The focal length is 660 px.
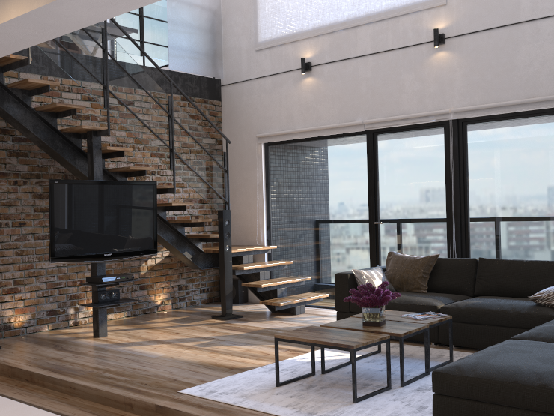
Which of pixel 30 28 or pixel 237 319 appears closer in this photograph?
pixel 30 28

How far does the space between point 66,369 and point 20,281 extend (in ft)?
6.24

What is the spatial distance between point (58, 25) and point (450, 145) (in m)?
4.27

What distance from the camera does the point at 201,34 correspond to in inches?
337

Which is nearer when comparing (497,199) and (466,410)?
(466,410)

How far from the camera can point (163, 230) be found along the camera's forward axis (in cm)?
749

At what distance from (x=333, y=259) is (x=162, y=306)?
7.06 feet

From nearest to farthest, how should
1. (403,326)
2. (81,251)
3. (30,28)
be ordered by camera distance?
(30,28) < (403,326) < (81,251)

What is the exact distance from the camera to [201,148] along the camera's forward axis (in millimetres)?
7288

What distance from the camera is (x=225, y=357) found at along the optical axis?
5.36 meters

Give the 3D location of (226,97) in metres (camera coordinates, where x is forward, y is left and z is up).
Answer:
(8.83, 0.67, 1.47)

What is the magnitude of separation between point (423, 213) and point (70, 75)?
3794mm

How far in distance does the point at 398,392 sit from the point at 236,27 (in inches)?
230

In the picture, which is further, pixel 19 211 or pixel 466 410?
pixel 19 211

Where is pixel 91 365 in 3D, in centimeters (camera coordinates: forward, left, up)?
(524, 147, -125)

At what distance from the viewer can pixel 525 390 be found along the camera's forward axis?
10.1ft

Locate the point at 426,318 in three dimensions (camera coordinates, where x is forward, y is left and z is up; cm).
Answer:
(483, -109, -81)

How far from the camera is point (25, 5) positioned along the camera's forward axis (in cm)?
339

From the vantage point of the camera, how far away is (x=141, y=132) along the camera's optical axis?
668 centimetres

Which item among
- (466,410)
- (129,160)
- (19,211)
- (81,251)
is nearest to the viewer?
(466,410)

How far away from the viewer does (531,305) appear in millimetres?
5196

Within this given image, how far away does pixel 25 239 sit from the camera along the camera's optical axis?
22.1 feet

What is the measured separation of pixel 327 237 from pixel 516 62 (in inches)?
113
